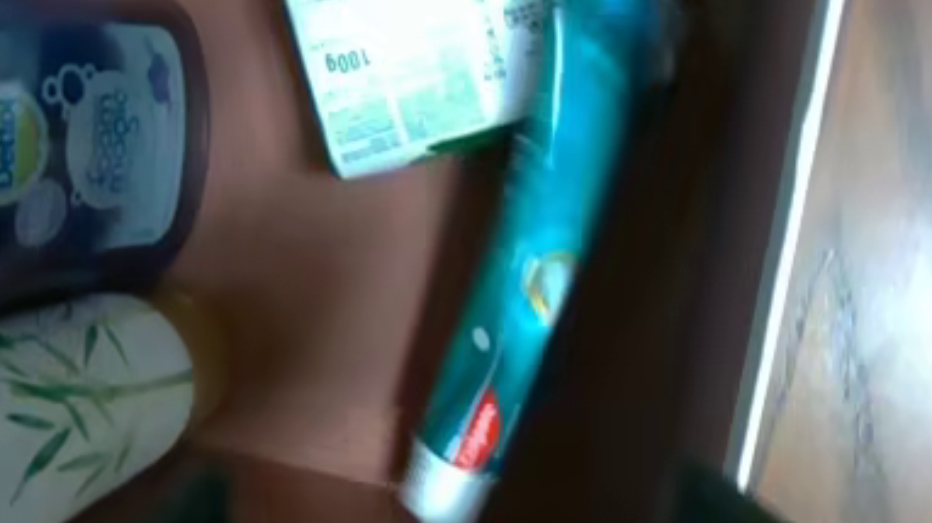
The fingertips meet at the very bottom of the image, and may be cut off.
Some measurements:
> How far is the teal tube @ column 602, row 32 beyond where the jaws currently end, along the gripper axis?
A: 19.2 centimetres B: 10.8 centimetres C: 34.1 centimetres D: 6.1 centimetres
B
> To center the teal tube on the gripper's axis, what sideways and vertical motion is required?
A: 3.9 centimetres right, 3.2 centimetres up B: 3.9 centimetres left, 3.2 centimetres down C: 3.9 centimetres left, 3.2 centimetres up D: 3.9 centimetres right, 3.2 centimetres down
A
